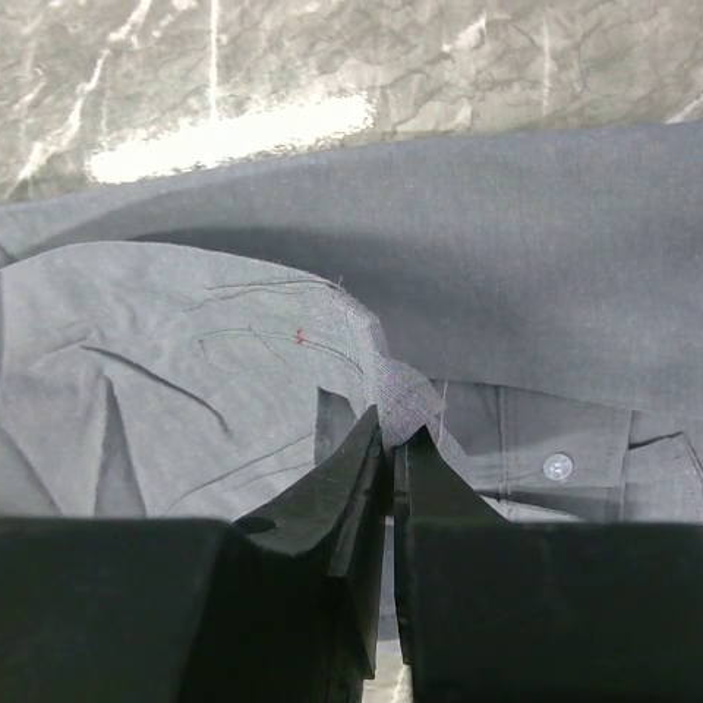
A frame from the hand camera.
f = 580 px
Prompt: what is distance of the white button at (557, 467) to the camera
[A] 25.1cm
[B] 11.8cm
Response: [A] 25.1cm

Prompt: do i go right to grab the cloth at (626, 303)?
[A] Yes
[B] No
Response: [A] Yes

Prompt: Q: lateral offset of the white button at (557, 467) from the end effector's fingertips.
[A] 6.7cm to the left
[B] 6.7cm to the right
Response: [B] 6.7cm to the right

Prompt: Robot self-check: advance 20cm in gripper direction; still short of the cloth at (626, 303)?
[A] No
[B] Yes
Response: [A] No

